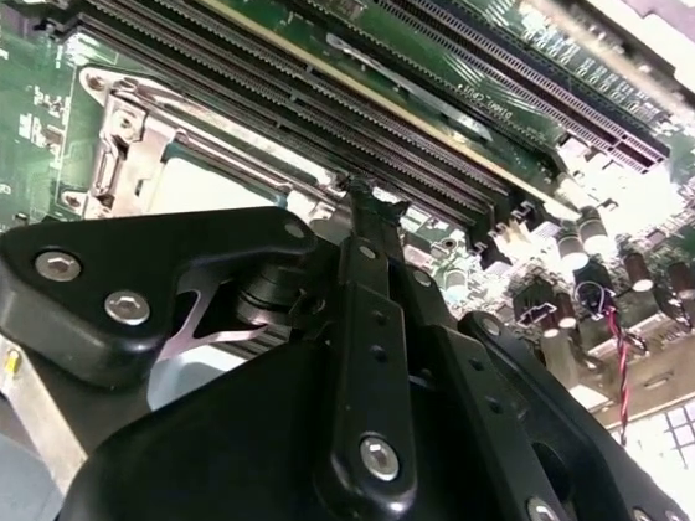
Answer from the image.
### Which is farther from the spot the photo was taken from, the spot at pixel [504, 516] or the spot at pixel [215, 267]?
the spot at pixel [215, 267]

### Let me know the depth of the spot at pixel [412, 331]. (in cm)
approximately 10.7cm

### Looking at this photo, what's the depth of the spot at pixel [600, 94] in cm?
approximately 13.2cm

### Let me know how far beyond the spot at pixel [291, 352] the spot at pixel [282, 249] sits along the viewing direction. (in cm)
approximately 2.3cm

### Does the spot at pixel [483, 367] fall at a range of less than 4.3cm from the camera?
no

